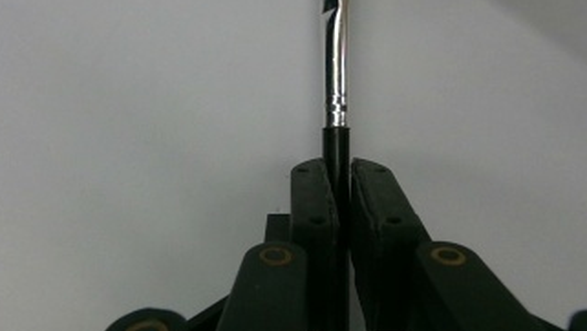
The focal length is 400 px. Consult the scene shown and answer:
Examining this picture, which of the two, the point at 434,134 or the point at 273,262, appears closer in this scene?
the point at 273,262

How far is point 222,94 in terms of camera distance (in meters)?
0.12

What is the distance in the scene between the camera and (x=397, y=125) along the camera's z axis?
0.385 ft

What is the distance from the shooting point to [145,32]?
5.05 inches

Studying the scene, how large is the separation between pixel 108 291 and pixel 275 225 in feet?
0.21

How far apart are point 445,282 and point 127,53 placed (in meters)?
0.12

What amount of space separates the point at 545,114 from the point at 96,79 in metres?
0.14

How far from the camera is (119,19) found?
0.13 meters

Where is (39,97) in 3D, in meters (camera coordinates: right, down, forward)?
(-0.081, -0.022, 0.128)

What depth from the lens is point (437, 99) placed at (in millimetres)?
117

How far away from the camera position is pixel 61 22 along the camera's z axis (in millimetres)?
131

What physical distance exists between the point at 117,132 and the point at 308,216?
0.08 metres

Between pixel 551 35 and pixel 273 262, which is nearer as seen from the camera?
pixel 273 262

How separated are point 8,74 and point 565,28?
0.17m

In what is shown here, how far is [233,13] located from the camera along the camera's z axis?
127 mm

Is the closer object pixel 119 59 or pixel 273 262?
pixel 273 262

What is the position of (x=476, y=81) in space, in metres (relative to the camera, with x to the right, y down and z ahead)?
(0.055, -0.025, 0.117)

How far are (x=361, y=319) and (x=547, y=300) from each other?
5.6 centimetres

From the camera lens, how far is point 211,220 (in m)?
0.12

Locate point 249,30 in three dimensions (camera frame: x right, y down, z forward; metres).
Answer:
(-0.014, -0.042, 0.125)

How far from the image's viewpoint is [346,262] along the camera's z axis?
8.9 cm
